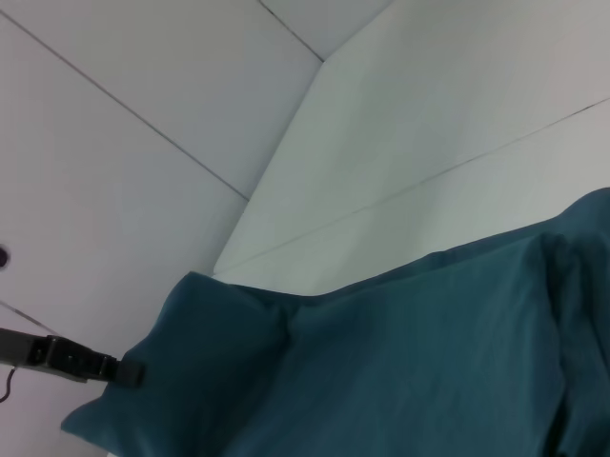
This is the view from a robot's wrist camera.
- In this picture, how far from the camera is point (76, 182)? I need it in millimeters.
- 994 millimeters
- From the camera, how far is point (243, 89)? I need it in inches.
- 47.5 inches
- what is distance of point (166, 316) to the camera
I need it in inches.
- 21.4 inches
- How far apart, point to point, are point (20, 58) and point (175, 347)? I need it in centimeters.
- 69.5 centimeters
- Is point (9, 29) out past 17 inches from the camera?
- yes
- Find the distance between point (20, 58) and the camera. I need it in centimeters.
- 97.6 centimeters
